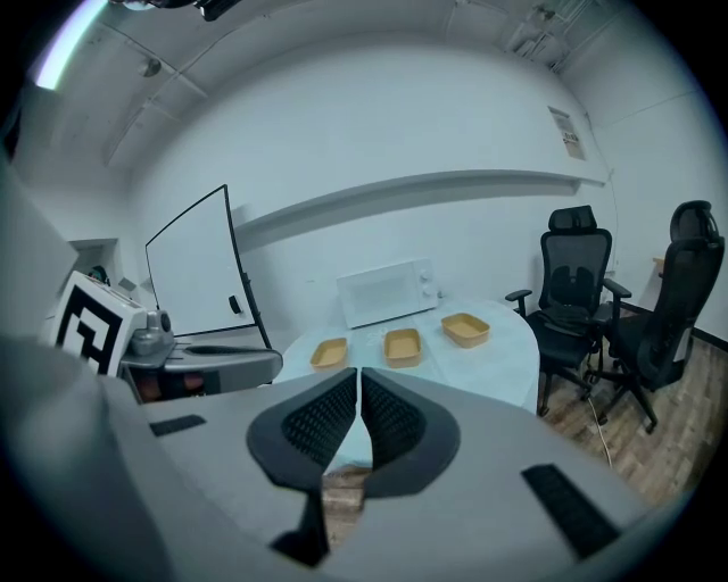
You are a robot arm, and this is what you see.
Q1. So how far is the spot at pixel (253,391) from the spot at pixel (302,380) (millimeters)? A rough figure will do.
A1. 26 mm

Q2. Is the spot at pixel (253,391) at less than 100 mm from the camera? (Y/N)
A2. Y

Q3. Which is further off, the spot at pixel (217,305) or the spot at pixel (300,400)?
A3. the spot at pixel (217,305)

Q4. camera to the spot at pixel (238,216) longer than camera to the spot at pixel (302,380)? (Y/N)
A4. Y

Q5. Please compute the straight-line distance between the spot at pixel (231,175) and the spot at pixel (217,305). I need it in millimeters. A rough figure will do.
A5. 919 mm

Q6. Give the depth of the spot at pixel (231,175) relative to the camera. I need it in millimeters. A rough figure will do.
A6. 920 mm

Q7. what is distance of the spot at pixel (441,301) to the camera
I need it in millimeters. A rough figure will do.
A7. 874 mm

